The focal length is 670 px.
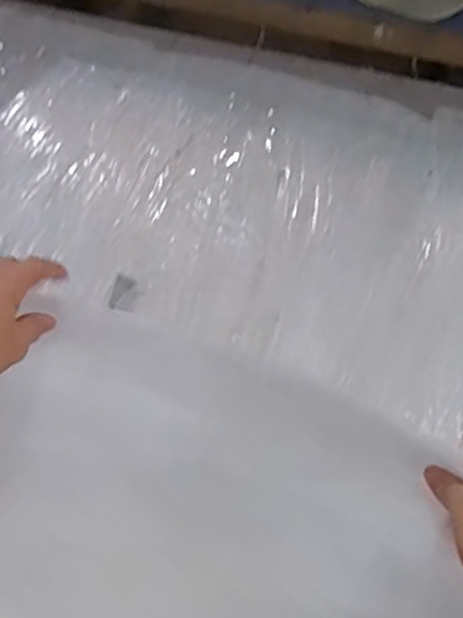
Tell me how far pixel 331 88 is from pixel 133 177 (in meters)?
0.341

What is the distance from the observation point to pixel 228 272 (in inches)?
35.18

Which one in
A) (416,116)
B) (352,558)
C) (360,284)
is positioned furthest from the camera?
(416,116)

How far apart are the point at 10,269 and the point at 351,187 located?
0.575m

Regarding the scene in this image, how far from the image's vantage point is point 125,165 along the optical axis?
0.995 m

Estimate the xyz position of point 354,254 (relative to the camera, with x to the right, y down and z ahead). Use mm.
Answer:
(167, -73, 918)

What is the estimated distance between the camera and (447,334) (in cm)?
85.5

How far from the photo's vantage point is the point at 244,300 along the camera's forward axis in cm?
87.3

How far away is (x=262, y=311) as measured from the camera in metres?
0.869

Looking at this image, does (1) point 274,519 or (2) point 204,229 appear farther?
(2) point 204,229

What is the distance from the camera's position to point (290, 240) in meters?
0.927

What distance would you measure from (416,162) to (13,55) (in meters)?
0.670

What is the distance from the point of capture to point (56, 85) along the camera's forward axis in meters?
1.078

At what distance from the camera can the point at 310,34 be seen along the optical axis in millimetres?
1100

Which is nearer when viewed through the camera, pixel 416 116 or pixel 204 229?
pixel 204 229

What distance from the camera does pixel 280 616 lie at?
1.928 ft

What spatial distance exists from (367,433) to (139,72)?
0.757 metres

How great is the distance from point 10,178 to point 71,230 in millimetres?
145

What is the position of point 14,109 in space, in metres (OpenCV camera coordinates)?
(-0.346, -0.315, 1.060)

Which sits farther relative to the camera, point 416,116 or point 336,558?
point 416,116

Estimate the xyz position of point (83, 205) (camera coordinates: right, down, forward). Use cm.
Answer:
(-21.4, -14.7, 96.1)

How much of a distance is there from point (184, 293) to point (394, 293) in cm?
27.6

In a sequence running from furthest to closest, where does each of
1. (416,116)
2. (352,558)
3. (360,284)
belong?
(416,116)
(360,284)
(352,558)
